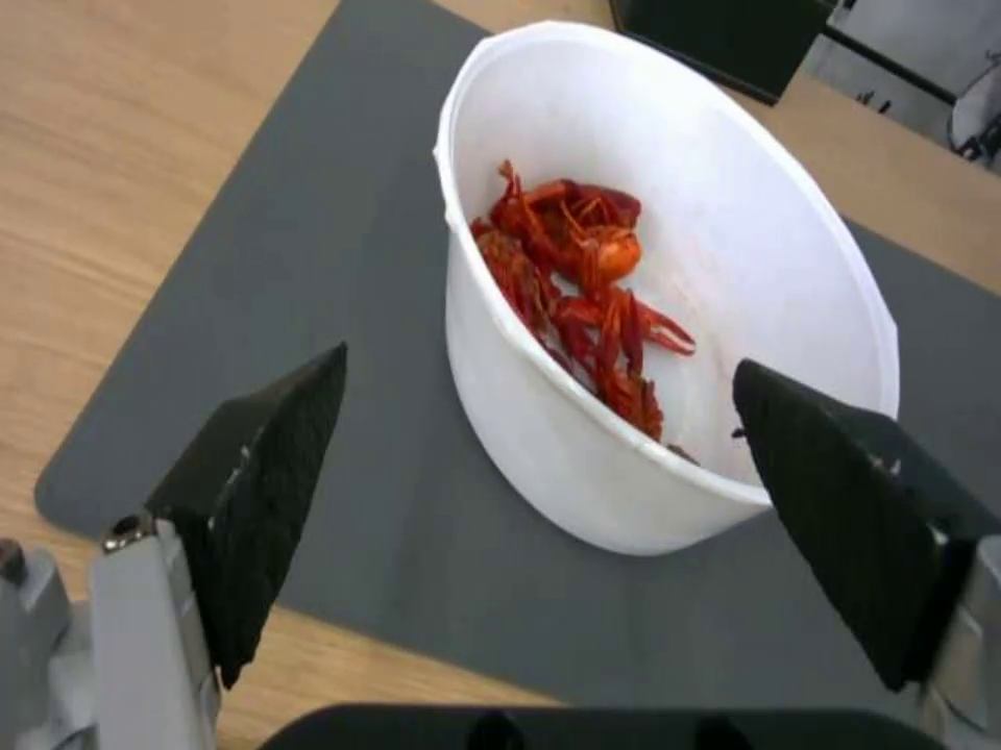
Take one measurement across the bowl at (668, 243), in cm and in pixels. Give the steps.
Real span: about 22.2 cm
Opposite edges: (459, 393), (791, 156)
Span in the image = sqrt((791 - 459)^2 + (393 - 156)^2) = 408 px
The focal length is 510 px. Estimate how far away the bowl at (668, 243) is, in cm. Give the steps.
Depth = focal length * real span / span in the image = 510 * 22.2 / 408 = 27.8 cm
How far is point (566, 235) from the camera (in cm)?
30.7
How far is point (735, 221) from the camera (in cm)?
31.2
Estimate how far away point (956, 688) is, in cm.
7.2
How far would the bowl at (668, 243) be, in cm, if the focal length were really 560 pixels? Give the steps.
Depth = focal length * real span / span in the image = 560 * 22.2 / 408 = 30.5 cm
